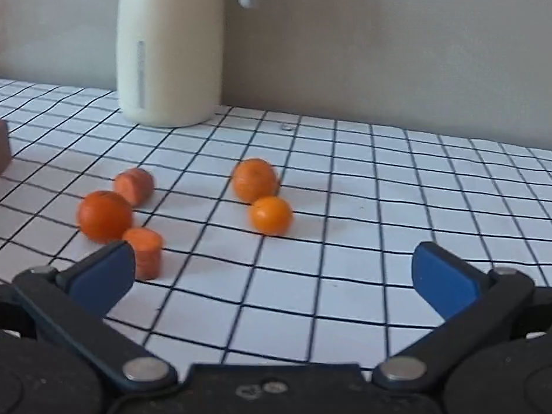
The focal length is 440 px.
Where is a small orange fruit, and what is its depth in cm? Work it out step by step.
Location: (272, 215)
Edge pixels: (249, 215), (292, 215)
Size in the image = 292 - 249 = 43 px
True size: about 3.4 cm
Depth = focal length * true size / size in the image = 440 * 3.4 / 43 = 34.8 cm
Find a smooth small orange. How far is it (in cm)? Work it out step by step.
Location: (252, 178)
Edge pixels: (232, 187), (275, 172)
Size in the image = sqrt((275 - 232)^2 + (187 - 172)^2) = 46 px
True size: about 3.9 cm
Depth = focal length * true size / size in the image = 440 * 3.9 / 46 = 37.3 cm
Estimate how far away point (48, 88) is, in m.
0.620
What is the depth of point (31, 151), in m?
0.432
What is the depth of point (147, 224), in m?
0.341
